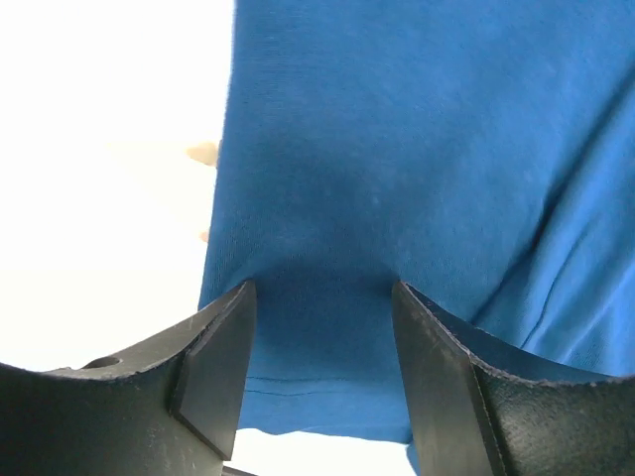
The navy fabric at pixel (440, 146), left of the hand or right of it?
right
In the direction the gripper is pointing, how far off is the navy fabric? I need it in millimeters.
33
